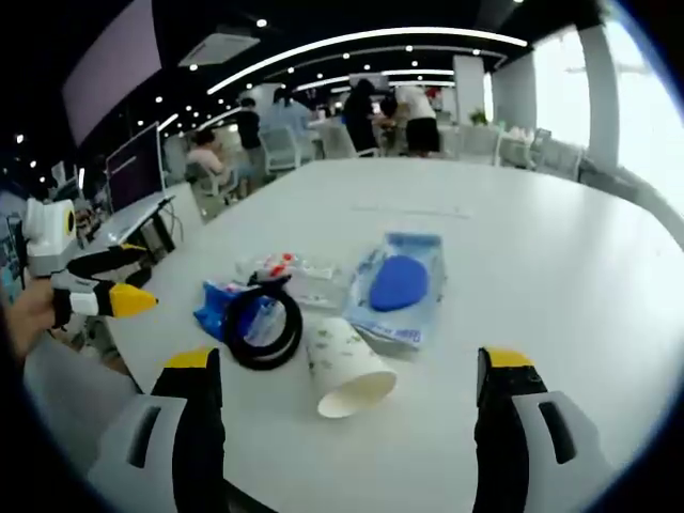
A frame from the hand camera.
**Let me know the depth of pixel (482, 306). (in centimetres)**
Roughly 25.3 centimetres from the viewpoint.

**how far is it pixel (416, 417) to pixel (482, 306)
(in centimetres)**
Just about 16.8 centimetres.

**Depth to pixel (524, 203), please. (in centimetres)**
Maybe 48.7 centimetres.

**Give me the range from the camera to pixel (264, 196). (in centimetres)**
It's 75.7 centimetres away.

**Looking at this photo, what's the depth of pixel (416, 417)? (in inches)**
Maybe 6.3 inches.

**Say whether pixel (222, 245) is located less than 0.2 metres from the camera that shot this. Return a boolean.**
false

